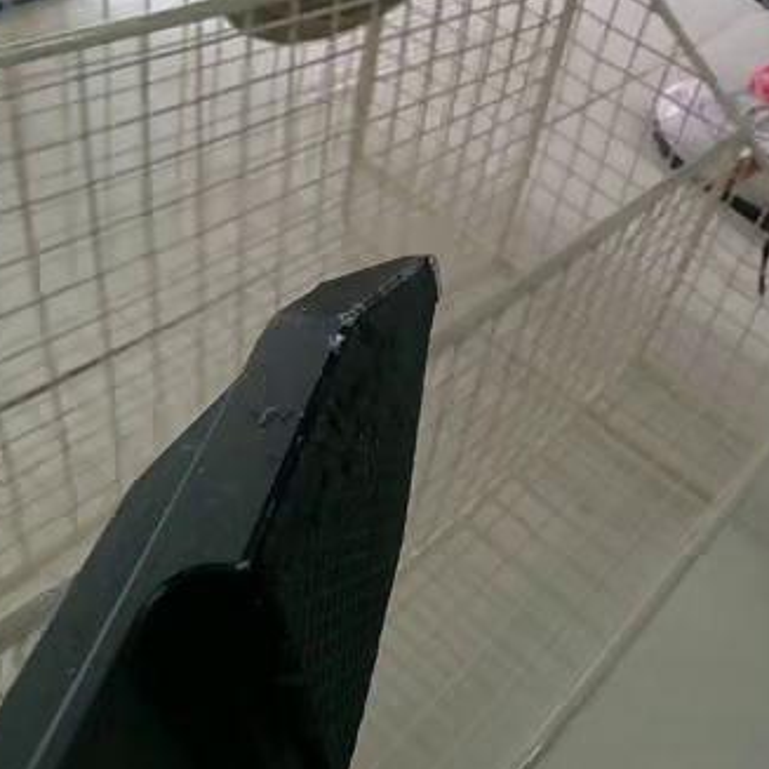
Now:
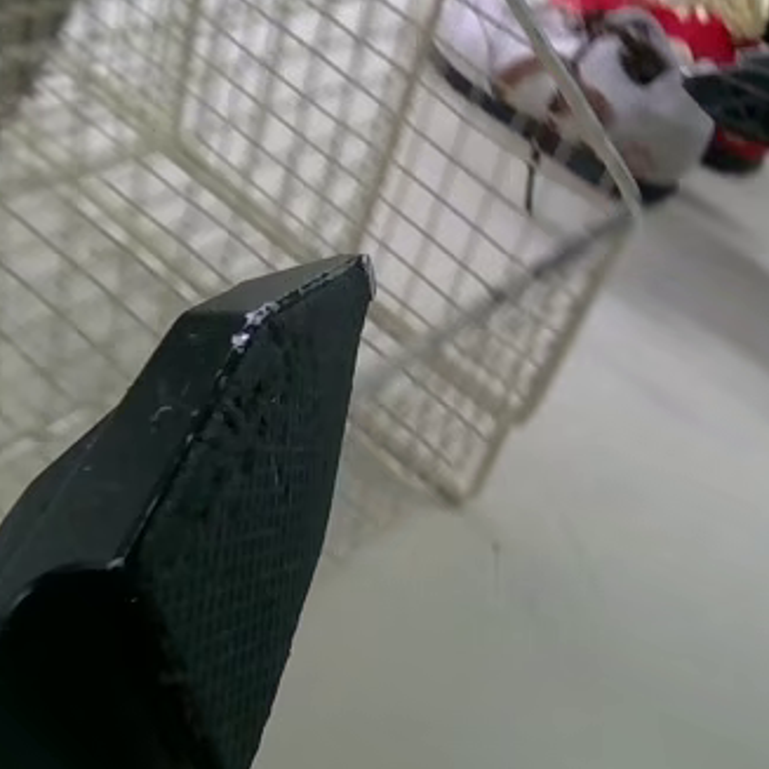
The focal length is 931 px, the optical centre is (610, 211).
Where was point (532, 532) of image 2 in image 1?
out of view
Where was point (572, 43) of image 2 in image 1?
out of view
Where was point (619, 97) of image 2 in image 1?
out of view
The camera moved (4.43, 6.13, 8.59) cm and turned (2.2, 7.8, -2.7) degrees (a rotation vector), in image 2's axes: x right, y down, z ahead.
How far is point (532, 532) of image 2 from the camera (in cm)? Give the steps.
Same point in image 1: out of view, so can't triangulate
Estimated depth ≈ 26.4 cm
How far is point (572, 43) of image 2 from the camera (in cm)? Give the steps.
Same point in image 1: out of view, so can't triangulate
Estimated depth ≈ 42.3 cm
